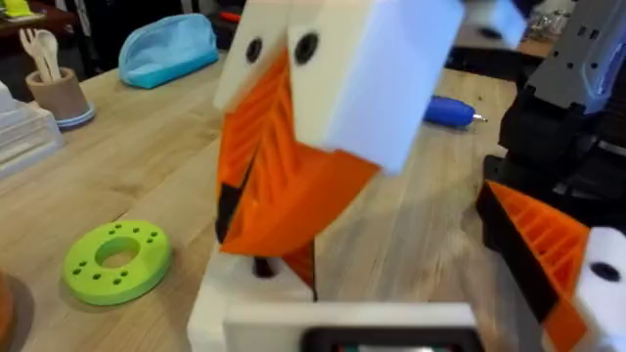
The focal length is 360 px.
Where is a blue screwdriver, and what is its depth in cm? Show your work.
Pixel: (451, 112)
Endpoints: (454, 126), (459, 101)
Apparent size = sqrt((459 - 454)^2 + (126 - 101)^2) = 25 px
Real size: about 4.2 cm
Distance from the camera = focal length * real size / apparent size = 360 * 4.2 / 25 = 60.5 cm
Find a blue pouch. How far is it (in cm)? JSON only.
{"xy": [168, 49], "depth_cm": 66.3}
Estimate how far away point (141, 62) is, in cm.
62.6
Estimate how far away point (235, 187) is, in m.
0.16
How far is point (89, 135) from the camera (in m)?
0.51
